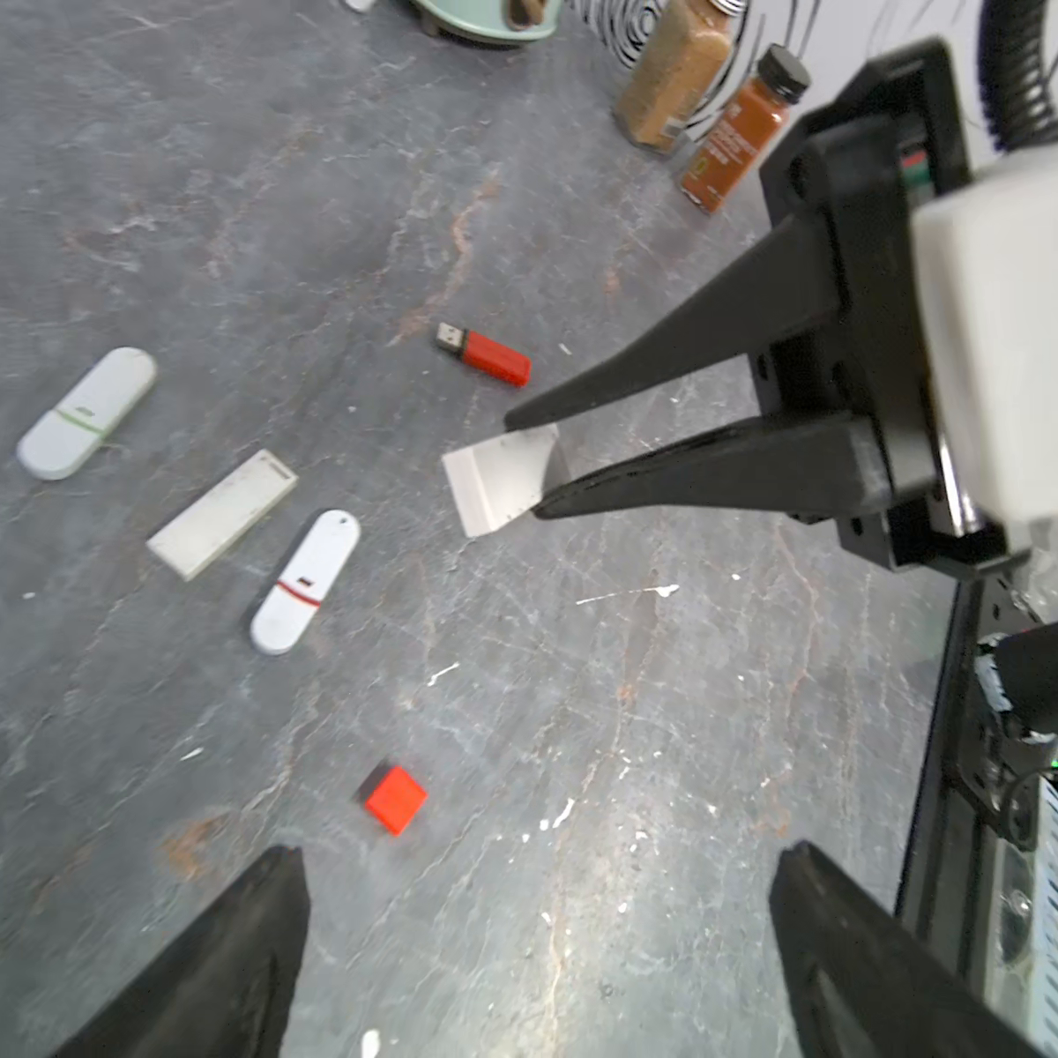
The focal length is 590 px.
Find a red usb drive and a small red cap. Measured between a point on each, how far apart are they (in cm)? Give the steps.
Red usb drive: at (483, 354), depth ~ 31.8 cm
Small red cap: at (395, 800), depth ~ 21.2 cm
Offset across the image ~ 18.1 cm
Depth offset = 31.8 - 21.2 = 10.6 cm
Total distance = sqrt(offset across the image**2 + depth offset**2) = sqrt(18.1**2 + 10.6**2) = 21.0 cm
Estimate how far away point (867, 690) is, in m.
0.362
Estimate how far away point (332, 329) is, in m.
0.292
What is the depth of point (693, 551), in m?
0.342
